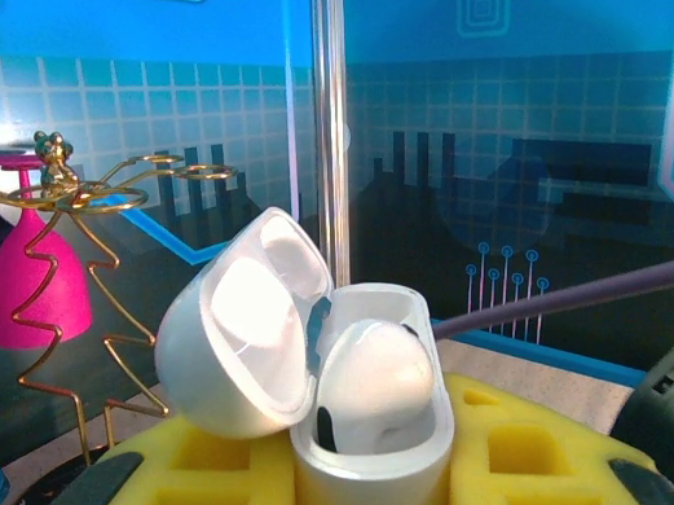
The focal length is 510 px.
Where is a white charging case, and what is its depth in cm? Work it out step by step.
Position in the image: (373, 459)
Opposite edges: (204, 268), (446, 488)
Span in the image = sqrt((446 - 204)**2 + (488 - 268)**2) = 327 px
True span ~ 4.0 cm
Depth = focal length * true span / span in the image = 510 * 4.0 / 327 = 6.2 cm
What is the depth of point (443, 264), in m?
0.814
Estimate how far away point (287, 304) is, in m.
0.077
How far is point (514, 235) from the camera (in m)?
0.737
